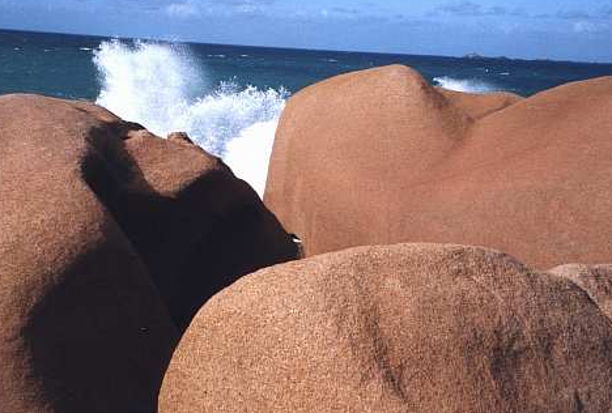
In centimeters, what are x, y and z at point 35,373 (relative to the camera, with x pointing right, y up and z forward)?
(-84, -52, 289)

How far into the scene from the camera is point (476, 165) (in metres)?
4.47

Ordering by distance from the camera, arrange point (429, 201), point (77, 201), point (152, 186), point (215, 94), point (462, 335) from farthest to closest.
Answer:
1. point (215, 94)
2. point (429, 201)
3. point (152, 186)
4. point (77, 201)
5. point (462, 335)

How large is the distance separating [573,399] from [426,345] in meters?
0.48

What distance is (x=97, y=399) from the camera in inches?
121

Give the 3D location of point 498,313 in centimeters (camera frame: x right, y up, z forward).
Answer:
(53, -29, 257)

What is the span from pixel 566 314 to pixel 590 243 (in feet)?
4.55

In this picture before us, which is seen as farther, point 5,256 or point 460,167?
point 460,167

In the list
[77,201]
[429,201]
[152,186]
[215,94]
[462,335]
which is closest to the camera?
[462,335]

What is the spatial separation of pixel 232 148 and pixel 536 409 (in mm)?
8405

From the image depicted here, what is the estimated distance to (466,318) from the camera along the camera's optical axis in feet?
8.22

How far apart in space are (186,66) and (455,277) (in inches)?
646

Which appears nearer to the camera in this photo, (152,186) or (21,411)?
(21,411)

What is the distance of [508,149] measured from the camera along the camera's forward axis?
4.46 metres

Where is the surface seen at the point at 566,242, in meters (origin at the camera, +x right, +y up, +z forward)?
(1.13, -0.16, 4.08)

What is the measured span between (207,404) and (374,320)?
0.51 meters

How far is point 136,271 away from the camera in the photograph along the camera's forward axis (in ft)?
10.3

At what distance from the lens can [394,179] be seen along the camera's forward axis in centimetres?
465

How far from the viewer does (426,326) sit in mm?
2449

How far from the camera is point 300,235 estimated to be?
206 inches

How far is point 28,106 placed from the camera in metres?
3.60

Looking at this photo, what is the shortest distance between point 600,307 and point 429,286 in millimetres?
796
